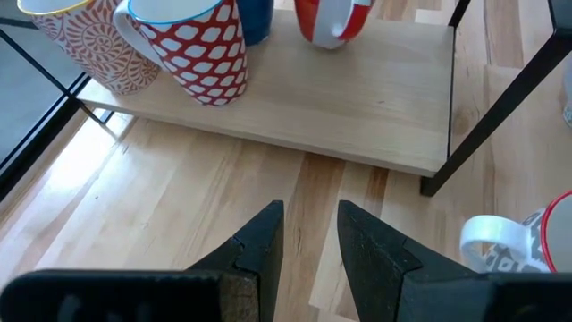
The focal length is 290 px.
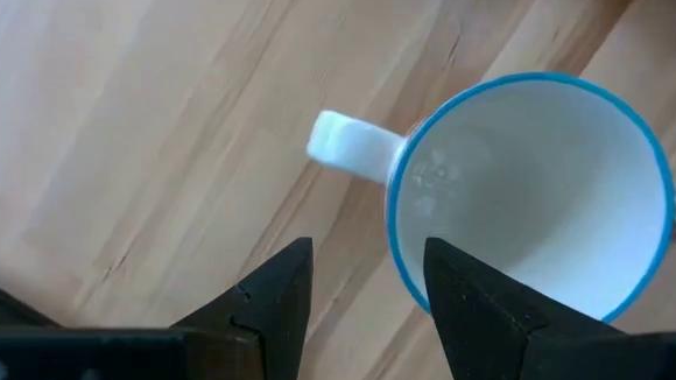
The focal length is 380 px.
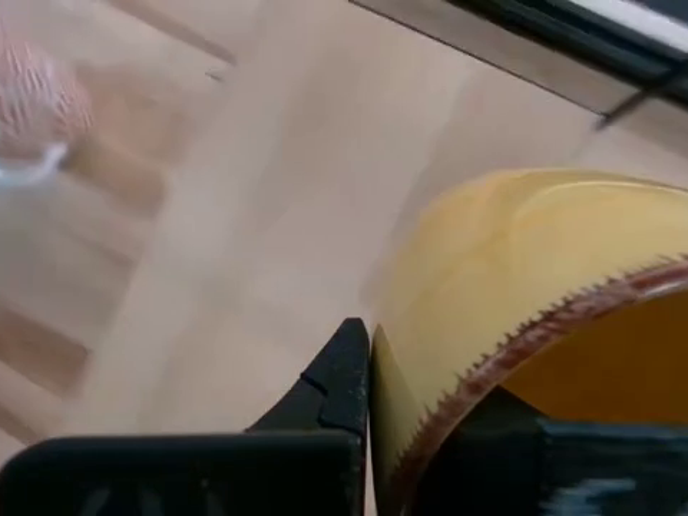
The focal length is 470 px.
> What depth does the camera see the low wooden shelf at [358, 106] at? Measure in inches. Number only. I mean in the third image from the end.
11.4
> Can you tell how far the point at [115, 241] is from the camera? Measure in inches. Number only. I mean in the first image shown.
11.4
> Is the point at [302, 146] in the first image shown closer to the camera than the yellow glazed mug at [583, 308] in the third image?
nope
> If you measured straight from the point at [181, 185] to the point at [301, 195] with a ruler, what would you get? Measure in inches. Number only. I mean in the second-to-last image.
2.8
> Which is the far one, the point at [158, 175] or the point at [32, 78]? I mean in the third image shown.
point at [158, 175]
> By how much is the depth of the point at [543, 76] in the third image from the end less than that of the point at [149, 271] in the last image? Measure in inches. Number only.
5.0
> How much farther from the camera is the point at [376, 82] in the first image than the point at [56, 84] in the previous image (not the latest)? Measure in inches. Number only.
3.3
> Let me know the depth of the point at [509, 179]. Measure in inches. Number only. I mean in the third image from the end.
11.0
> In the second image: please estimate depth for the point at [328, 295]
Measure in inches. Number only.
9.0
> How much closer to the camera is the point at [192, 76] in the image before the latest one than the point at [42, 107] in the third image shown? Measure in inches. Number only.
1.9
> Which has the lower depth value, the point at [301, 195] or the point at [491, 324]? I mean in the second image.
point at [491, 324]
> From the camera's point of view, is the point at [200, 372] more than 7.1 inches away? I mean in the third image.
yep
